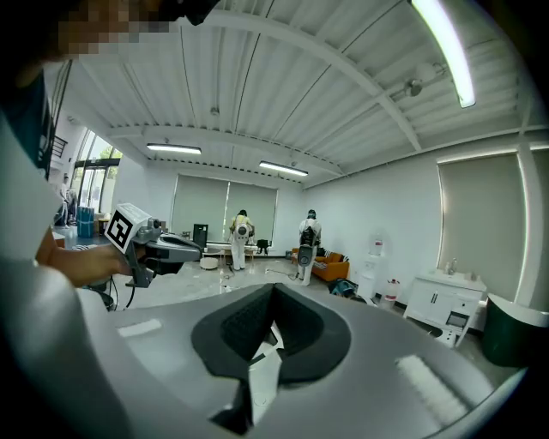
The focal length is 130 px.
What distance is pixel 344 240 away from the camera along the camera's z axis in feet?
11.028

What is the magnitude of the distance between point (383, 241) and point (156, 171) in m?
7.115

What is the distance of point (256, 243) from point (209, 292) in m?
2.914

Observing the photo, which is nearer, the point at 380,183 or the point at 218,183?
the point at 380,183

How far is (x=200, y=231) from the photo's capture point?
364.0 centimetres

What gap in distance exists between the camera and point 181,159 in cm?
363.2

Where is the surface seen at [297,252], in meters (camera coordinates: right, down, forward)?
(0.845, 1.241, 4.543)

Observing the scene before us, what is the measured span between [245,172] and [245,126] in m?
2.611

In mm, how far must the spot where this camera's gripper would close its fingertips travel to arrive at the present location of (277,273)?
3741

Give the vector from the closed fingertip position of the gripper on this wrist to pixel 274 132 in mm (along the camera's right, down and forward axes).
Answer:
(29, -1749, 2182)

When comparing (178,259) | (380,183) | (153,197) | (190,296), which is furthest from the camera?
(153,197)

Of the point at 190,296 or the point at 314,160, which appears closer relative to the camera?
the point at 190,296

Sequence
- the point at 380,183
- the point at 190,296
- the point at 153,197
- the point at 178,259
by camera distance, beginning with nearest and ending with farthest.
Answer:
the point at 178,259 < the point at 190,296 < the point at 380,183 < the point at 153,197

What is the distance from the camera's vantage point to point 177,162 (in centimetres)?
383.1

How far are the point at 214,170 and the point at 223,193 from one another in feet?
2.968

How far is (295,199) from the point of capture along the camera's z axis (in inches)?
213.77

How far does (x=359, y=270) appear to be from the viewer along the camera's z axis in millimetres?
2774

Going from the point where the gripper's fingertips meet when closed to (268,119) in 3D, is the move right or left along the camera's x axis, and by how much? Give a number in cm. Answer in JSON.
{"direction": "left", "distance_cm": 7.8}

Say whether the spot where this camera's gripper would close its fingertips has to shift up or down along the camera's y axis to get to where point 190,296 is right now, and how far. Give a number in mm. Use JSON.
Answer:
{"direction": "down", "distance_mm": 1336}

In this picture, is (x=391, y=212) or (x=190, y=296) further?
(x=391, y=212)

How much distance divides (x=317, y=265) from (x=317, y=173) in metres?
2.959

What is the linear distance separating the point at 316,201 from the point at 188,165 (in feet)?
15.997

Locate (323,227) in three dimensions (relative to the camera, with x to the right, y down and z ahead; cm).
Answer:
(169.4, 32.2, 421.5)

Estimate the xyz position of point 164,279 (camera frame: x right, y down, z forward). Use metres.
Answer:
(-2.351, 1.311, 2.137)

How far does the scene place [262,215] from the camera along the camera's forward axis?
5.065 metres

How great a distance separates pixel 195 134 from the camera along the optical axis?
215.6cm

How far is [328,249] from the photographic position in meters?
3.884
